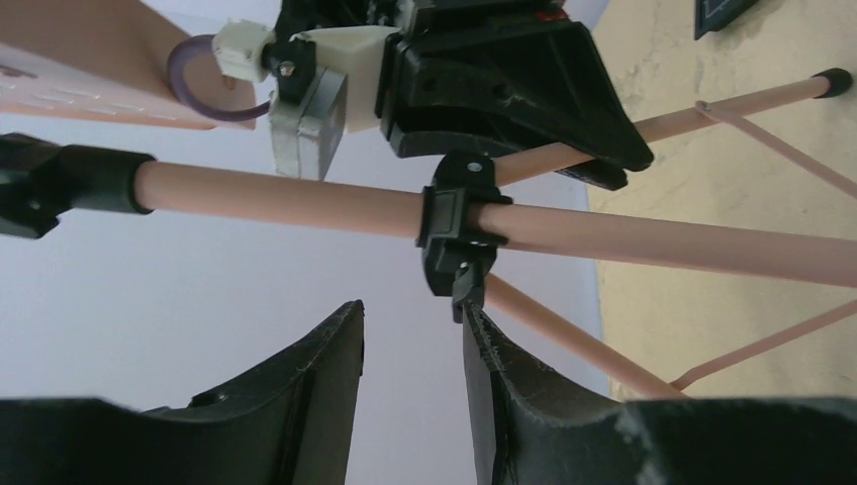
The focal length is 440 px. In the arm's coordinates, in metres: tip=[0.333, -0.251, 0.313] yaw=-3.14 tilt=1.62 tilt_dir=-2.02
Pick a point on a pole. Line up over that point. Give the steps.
Pole: pixel (303, 200)
Going straight down, the gripper lands: right of the image
Gap right in the image ≈ 0.027 m, ignoring height (the point only appears left of the landing spot because of the viewpoint)
Gap up in the image ≈ 0.027 m
Image right, in the arm's axes = (cos(yaw), sin(yaw)) = (cos(-3.14), sin(-3.14)) = (-1.000, -0.002)
Image up, in the arm's axes = (-sin(yaw), cos(yaw)) = (0.002, -1.000)
Move = gap right × image right + gap up × image up = 0.027 × (-1.000, -0.002) + 0.027 × (0.002, -1.000) = (-0.027, -0.027) m
Target = tip + move = (0.333, -0.251) + (-0.027, -0.027) = (0.306, -0.278) m
Length of the move = √((-0.027)² + (-0.027)²) = 0.038 m
Lined up already (within 0.02 m)? 0.038 ≥ 0.02, so no
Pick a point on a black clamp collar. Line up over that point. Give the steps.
Black clamp collar: pixel (460, 227)
Going straight down, the gripper lands: right of the image
Gap right in the image ≈ 0.028 m, ignoring height (the point only appears left of the landing spot because of the viewpoint)
Gap up in the image ≈ 0.017 m
Image right, in the arm's axes = (cos(yaw), sin(yaw)) = (cos(-3.14), sin(-3.14)) = (-1.000, -0.002)
Image up, in the arm's axes = (-sin(yaw), cos(yaw)) = (0.002, -1.000)
Move = gap right × image right + gap up × image up = 0.028 × (-1.000, -0.002) + 0.017 × (0.002, -1.000) = (-0.028, -0.017) m
Target = tip + move = (0.333, -0.251) + (-0.028, -0.017) = (0.305, -0.268) m
Length of the move = √((-0.028)² + (-0.017)²) = 0.033 m
Lined up already (within 0.02 m)? 0.033 ≥ 0.02, so no
